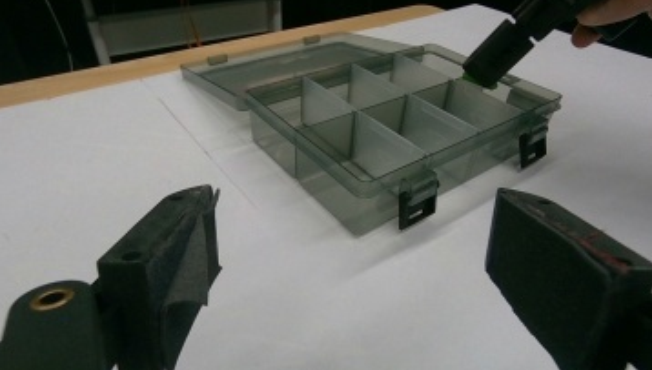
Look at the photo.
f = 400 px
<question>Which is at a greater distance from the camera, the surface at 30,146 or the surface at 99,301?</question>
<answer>That would be the surface at 30,146.</answer>
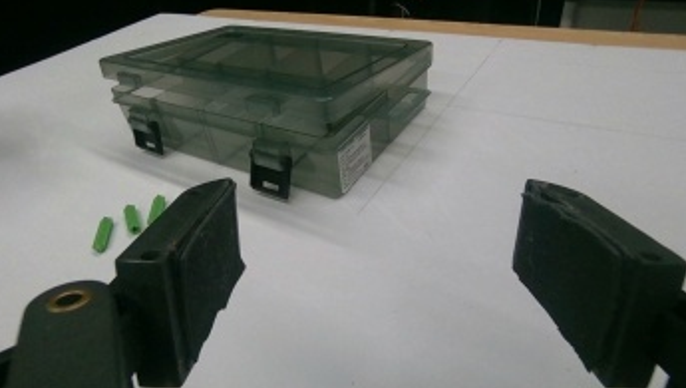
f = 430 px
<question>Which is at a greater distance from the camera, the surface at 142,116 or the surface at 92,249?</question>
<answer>That would be the surface at 142,116.</answer>
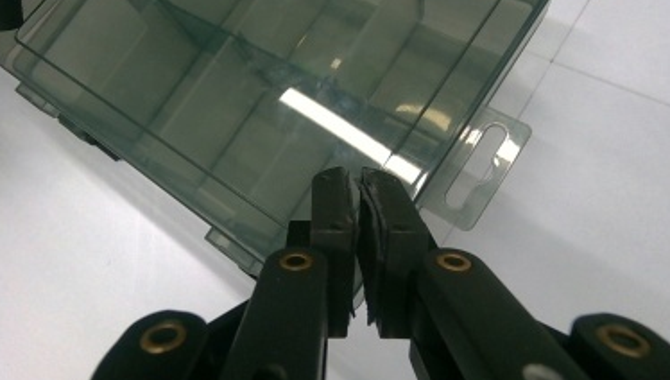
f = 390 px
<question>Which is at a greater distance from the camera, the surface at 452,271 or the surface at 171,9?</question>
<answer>That would be the surface at 171,9.</answer>
